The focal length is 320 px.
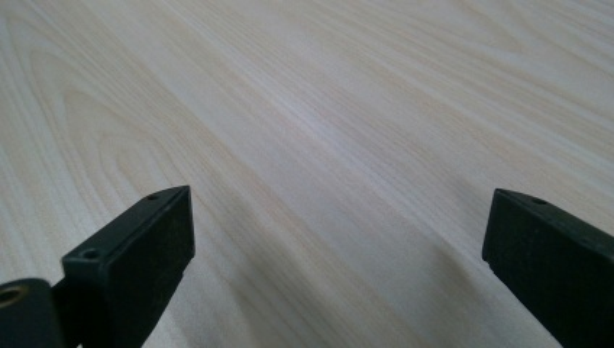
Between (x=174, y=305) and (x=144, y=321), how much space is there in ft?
0.15

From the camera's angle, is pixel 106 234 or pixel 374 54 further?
pixel 374 54

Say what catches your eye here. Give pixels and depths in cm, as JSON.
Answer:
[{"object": "table", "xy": [326, 109], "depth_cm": 14.1}]

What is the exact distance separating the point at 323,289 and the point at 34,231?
11.7cm

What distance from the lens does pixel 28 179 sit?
0.14 metres

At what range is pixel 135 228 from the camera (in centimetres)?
6.6

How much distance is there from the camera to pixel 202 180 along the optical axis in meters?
0.13

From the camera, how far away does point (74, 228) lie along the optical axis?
0.407 ft

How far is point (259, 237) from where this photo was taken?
0.12 m

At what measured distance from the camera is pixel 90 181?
0.13m

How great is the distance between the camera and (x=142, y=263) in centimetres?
6.5

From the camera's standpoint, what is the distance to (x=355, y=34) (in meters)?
0.16

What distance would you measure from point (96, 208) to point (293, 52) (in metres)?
0.11

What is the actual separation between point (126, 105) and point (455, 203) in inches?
6.01

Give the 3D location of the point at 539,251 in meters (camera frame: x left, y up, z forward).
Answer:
(-0.052, -0.017, 0.069)

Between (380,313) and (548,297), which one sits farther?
(380,313)

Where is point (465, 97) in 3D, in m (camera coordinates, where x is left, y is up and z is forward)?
(-0.071, 0.034, 0.139)

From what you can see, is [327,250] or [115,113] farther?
[115,113]
